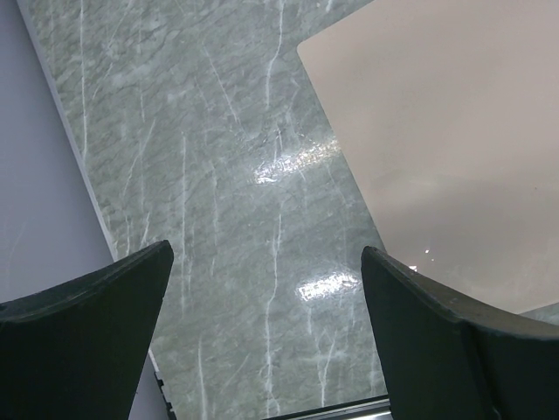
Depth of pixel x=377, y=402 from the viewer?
roughly 337 mm
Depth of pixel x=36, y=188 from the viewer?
roughly 364 mm
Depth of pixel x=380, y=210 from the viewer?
roughly 320 mm
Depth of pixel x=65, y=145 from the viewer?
roughly 397 mm
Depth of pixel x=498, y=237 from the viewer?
roughly 298 mm
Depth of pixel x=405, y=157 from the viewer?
roughly 310 mm
